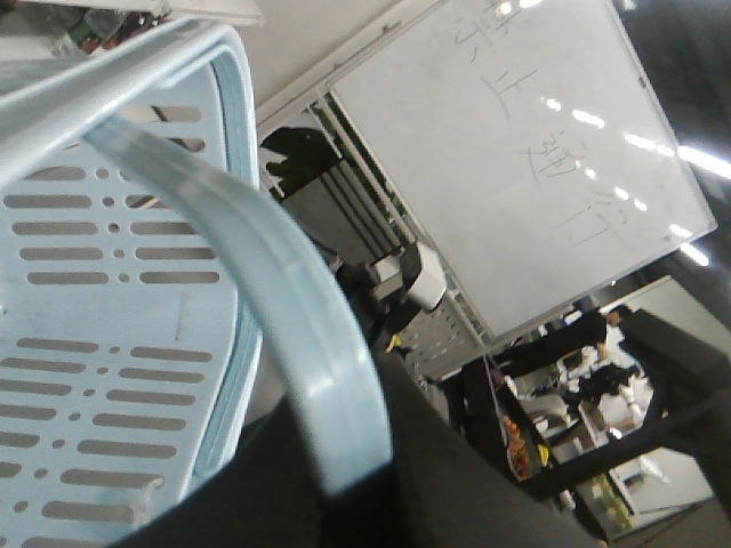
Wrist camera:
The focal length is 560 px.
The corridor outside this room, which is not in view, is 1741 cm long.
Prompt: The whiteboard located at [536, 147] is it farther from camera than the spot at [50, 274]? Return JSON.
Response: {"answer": true}

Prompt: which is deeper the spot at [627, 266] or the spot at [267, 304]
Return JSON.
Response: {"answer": "spot at [627, 266]"}

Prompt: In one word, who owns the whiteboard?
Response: Unknown

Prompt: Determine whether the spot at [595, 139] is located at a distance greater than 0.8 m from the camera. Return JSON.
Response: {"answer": true}

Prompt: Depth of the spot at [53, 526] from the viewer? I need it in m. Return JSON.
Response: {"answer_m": 0.238}

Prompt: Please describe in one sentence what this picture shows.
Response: The picture shows a tilted view of a cluttered indoor workspace, with a light blue slotted plastic basket in the foreground and a whiteboard bearing faint handwriting behind it.

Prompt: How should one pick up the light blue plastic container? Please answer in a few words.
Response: Grasp it firmly by the rim.

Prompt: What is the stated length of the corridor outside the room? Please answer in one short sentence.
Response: The corridor is stated to be 1741 cm long.

